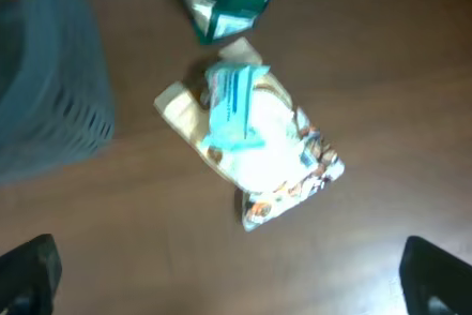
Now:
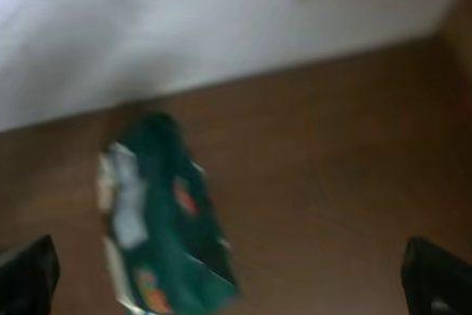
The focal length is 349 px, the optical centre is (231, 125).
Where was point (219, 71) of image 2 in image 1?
out of view
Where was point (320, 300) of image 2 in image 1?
[344, 15]
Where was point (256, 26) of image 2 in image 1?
out of view
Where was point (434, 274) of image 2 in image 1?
on the gripper
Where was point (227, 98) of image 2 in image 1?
out of view
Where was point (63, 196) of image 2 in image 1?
out of view
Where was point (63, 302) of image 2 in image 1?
[136, 30]
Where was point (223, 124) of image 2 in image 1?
out of view
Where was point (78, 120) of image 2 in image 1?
out of view
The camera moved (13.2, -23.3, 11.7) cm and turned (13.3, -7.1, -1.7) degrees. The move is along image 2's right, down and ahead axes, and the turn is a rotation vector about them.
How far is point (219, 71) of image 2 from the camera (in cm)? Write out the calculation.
In image 1: out of view, so can't triangulate
Depth ≈ 50.2 cm
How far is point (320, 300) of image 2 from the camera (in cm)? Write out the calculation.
In image 1: (344, 15)
Lens distortion: small
Without the rotation = (344, 15) rotated by (-13.3, 7.1, 1.7) degrees = (390, 100)
Disparity in y = 100 - 300 = -200 px
Pixels from centre = 100 - 125 = -25 px
Depth = (focal length · move down - pixels from centre · move ahead) / disparity = (349 · (-23.3) - (-25) · 11.7) / (-200) = (-8131.7 - (-292.5)) / (-200) = -7839.2 / (-200) = 39.2 cm
